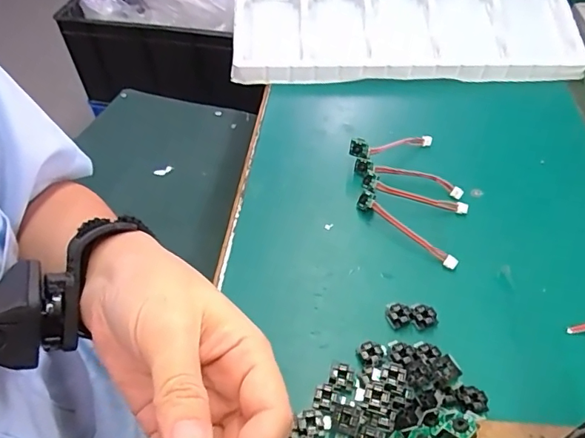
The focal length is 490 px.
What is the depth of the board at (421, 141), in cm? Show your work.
Opposite edges: (349, 148), (431, 144)
Actual size ≈ 7.1 cm
Apparent size = √((431 − 349)² + (148 − 144)²) = 82 px
Depth = focal length × actual size ÷ apparent size = 490 × 7.1 ÷ 82 = 42.4 cm
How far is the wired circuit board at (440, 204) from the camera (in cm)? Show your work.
Opposite edges: (363, 179), (467, 213)
Actual size ≈ 8.5 cm
Apparent size = √((467 − 363)² + (213 − 179)²) = 109 px
Depth = focal length × actual size ÷ apparent size = 490 × 8.5 ÷ 109 = 38.2 cm
